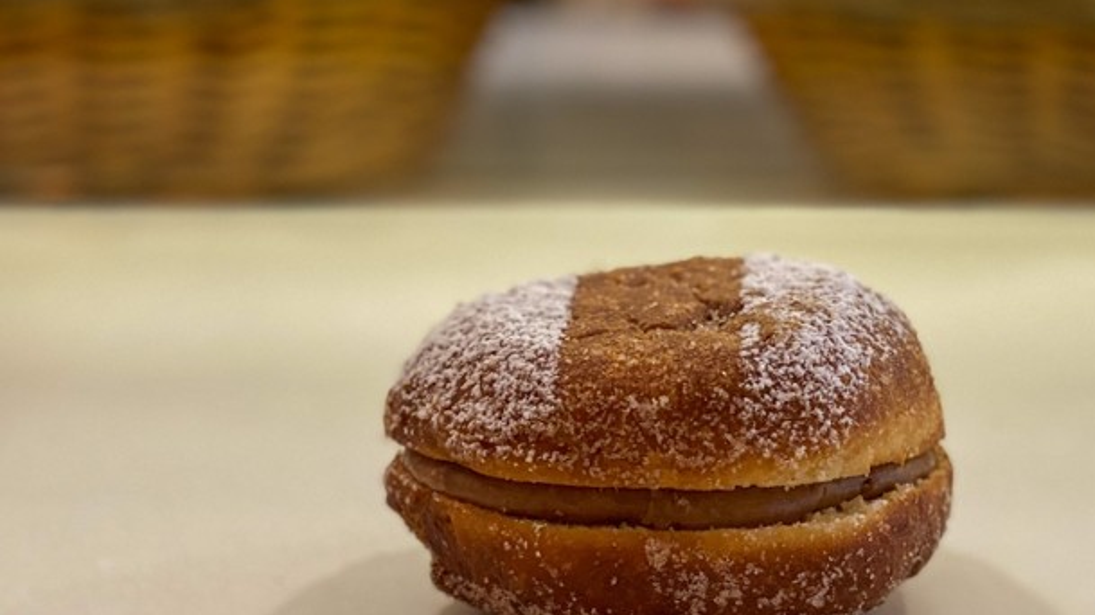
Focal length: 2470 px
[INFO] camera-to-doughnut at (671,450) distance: 38cm
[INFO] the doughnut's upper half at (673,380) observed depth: 39cm
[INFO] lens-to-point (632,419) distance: 39cm
